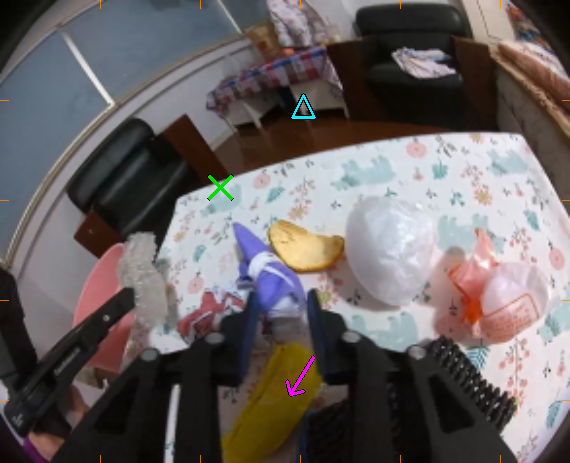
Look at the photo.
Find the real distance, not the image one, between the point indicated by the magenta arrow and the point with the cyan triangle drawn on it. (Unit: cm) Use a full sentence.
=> The Euclidean distance from the point indicated by the magenta arrow to the point with the cyan triangle drawn on it measures 171.2 centimeters.
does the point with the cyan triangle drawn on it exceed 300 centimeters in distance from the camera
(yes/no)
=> no
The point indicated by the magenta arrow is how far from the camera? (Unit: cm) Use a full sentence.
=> The distance between the camera and the point indicated by the magenta arrow comes out to 10.3 centimeters.
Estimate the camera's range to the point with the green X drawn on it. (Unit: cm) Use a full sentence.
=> The point with the green X drawn on it appears at a camera distance of 29.1 centimeters.
